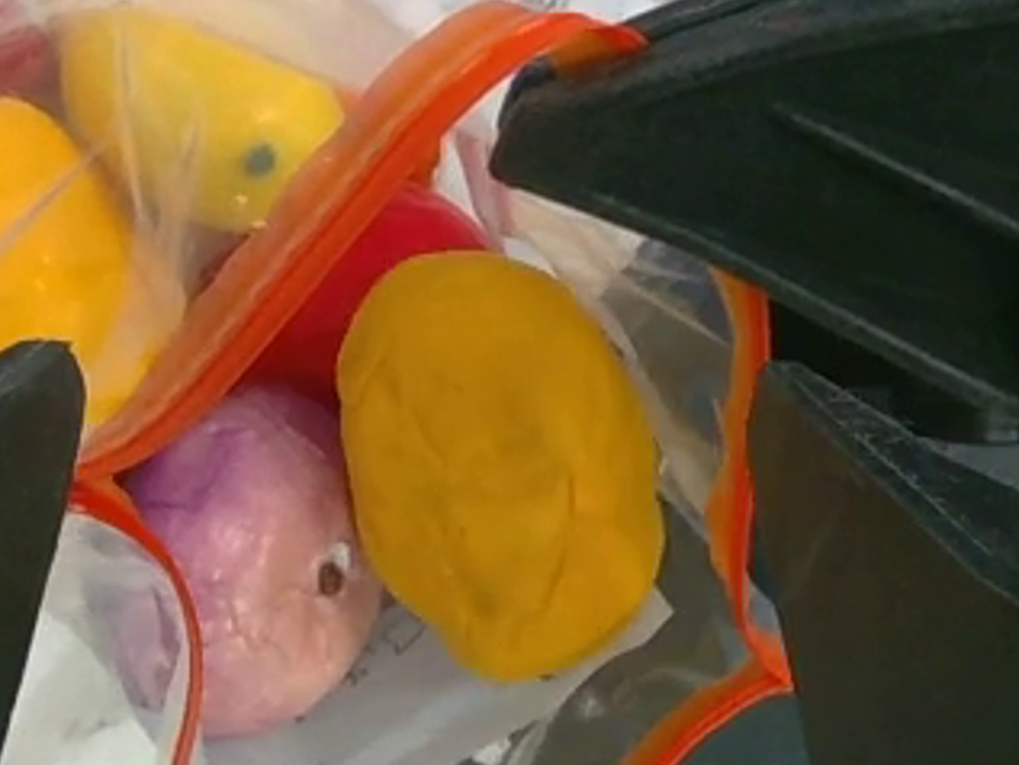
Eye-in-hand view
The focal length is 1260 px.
Set the gripper width for the yellow fruit at (x=493, y=419): how wide is it (inches)?
About 2.4 inches.
